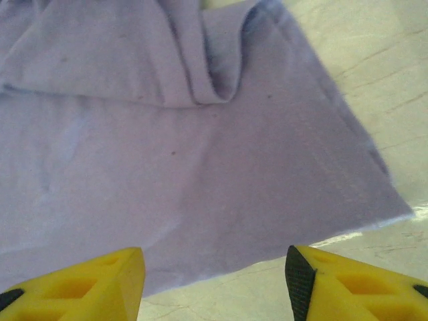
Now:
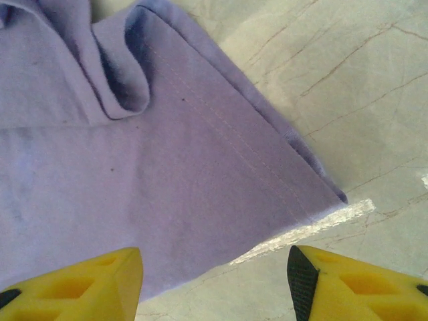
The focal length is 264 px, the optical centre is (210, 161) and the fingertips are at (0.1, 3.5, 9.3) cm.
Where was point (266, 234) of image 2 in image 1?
[326, 235]
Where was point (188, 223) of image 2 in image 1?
[242, 216]
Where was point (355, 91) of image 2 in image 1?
out of view
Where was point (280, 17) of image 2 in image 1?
[383, 39]
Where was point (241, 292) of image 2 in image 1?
[277, 291]
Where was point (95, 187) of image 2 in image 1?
[147, 168]
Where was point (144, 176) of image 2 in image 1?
[207, 163]
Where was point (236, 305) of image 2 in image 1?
[267, 303]
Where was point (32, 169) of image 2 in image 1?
[79, 140]
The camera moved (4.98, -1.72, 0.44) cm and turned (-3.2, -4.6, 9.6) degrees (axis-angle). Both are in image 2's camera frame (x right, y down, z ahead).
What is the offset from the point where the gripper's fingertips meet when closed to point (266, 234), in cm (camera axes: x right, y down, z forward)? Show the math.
In image 1: (326, 235)
Lens distortion: small
Without the rotation = (326, 235) rotated by (3.2, 4.6, -9.6) degrees = (361, 199)
Shift in x = 361 − 266 = 95 px
Pixels from centre = 361 − 210 = 151 px
Depth = (focal length × move right − pixels from centre × move ahead) / shift = (264 × 4.98 − 151 × 0.44) / 95 = (1314.72 − 66.44) / 95 = 1248.28 / 95 = 13.1 cm
Right of the camera = (x − centre x) × depth / focal length = (266 − 210) × 13.1 / 264 = 2.8 cm
Down from the camera = (y − centre y) × depth / focal length = (234 − 161) × 13.1 / 264 = 3.6 cm
Offset = (right, down, depth) − fingertips = (2.8, 3.6, 13.1) − (0.1, 3.5, 9.3) = (2.7, 0.1, 3.8) cm
If I closed now, would that point be between the fingertips? no
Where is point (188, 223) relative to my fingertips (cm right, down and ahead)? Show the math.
In image 1: (242, 216)
Lens distortion: small
Without the rotation = (242, 216) rotated by (3.2, 4.6, -9.6) degrees = (271, 194)
Shift in x = 271 − 188 = 83 px
Pixels from centre = 271 − 210 = 61 px
Depth = (focal length × move right − pixels from centre × move ahead) / shift = (264 × 4.98 − 61 × 0.44) / 83 = (1314.72 − 26.84) / 83 = 1287.88 / 83 = 15.5 cm
Right of the camera = (x − centre x) × depth / focal length = (188 − 210) × 15.5 / 264 = -1.3 cm
Down from the camera = (y − centre y) × depth / focal length = (223 − 161) × 15.5 / 264 = 3.6 cm
Offset = (right, down, depth) − fingertips = (-1.3, 3.6, 15.5) − (0.1, 3.5, 9.3) = (-1.4, 0.1, 6.2) cm
If I closed now, would that point be between the fingertips? no
